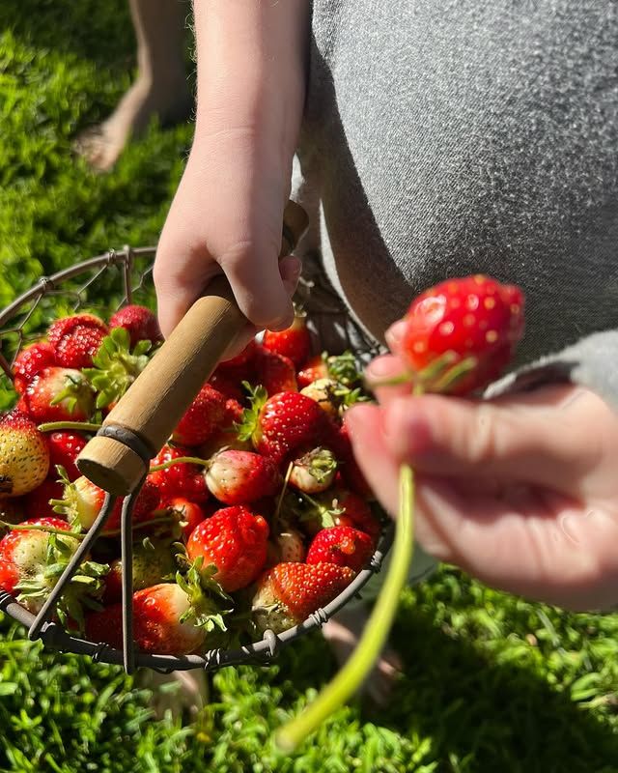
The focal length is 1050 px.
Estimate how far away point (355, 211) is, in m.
0.407
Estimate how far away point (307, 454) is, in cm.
43.3
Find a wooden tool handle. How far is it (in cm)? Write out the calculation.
Position in the image: (170, 381)
Endpoints: (95, 482), (300, 207)
Size in pixels = √((300 − 95)² + (482 − 207)²) = 343 px
Actual size ≈ 10.4 cm
Distance from the camera = focal length × actual size ÷ size in pixels = 1050 × 10.4 ÷ 343 = 31.8 cm
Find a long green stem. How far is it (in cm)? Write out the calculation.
Position in the image: (371, 629)
Endpoints: (292, 751), (411, 469)
Size in pixels = √((411 − 292)² + (751 − 469)²) = 306 px
Actual size ≈ 6.3 cm
Distance from the camera = focal length × actual size ÷ size in pixels = 1050 × 6.3 ÷ 306 = 21.6 cm
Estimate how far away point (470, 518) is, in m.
0.258
